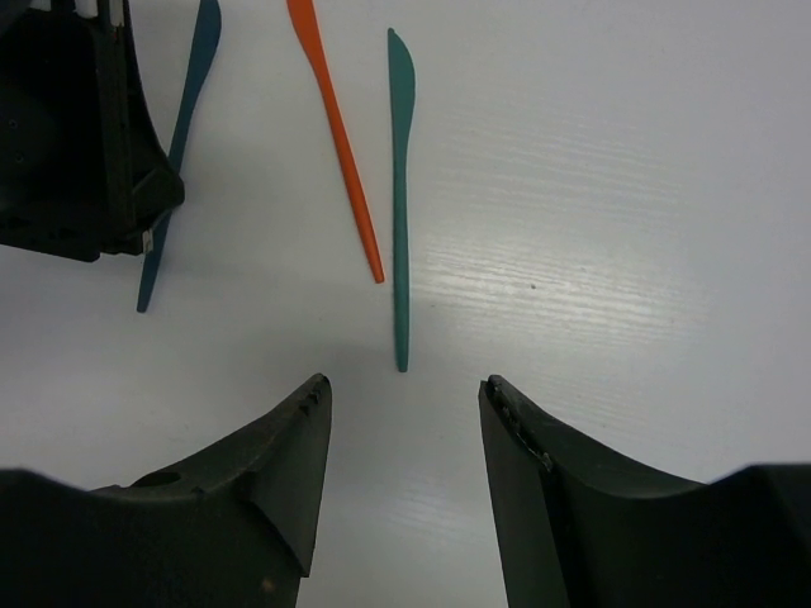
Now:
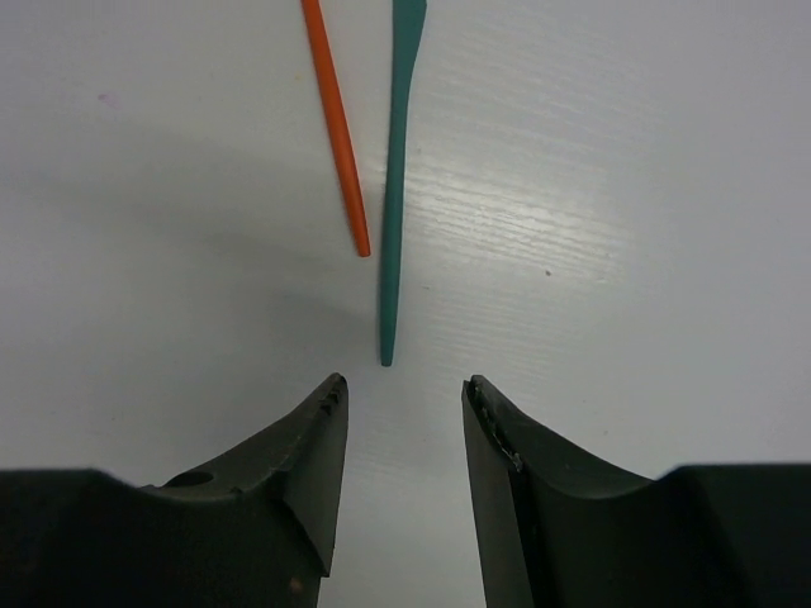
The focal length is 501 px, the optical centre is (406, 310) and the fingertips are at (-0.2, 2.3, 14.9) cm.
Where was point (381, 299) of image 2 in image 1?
[395, 313]
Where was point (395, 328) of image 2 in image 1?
[409, 337]
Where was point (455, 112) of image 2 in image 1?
[456, 173]
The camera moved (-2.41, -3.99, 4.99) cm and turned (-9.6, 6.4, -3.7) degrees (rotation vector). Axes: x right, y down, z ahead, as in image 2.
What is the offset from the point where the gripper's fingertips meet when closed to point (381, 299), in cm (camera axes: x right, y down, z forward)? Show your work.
Same point in image 1: (395, 313)
Lens distortion: small
Without the rotation = (395, 313) rotated by (9.6, -6.4, 3.7) degrees = (341, 225)
Disparity in y = 225 - 299 = -74 px
Pixels from centre = 225 - 310 = -85 px
Depth = (focal length * move down - pixels from centre * move ahead) / disparity = (501 * (-3.99) - (-85) * 4.99) / (-74) = (-1998.99 - (-424.15)) / (-74) = -1574.84 / (-74) = 21.3 cm
Right of the camera = (x - centre x) * depth / focal length = (381 - 406) * 21.3 / 501 = -1.1 cm
Down from the camera = (y - centre y) * depth / focal length = (299 - 310) * 21.3 / 501 = -0.5 cm
From the fingertips = (right, down, depth) - fingertips = (-1.1, -0.5, 21.3) - (-0.2, 2.3, 14.9) = (-0.9, -2.8, 6.4) cm
Between the fingers? no
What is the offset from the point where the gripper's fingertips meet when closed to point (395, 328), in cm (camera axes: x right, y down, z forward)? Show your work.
Same point in image 1: (409, 337)
Lens distortion: small
Without the rotation = (409, 337) rotated by (9.6, -6.4, 3.7) degrees = (354, 251)
Disparity in y = 251 - 328 = -77 px
Pixels from centre = 251 - 310 = -59 px
Depth = (focal length * move down - pixels from centre * move ahead) / disparity = (501 * (-3.99) - (-59) * 4.99) / (-77) = (-1998.99 - (-294.41)) / (-77) = -1704.58 / (-77) = 22.1 cm
Right of the camera = (x - centre x) * depth / focal length = (395 - 406) * 22.1 / 501 = -0.5 cm
Down from the camera = (y - centre y) * depth / focal length = (328 - 310) * 22.1 / 501 = 0.8 cm
From the fingertips = (right, down, depth) - fingertips = (-0.5, 0.8, 22.1) - (-0.2, 2.3, 14.9) = (-0.3, -1.5, 7.2) cm
Between the fingers? no
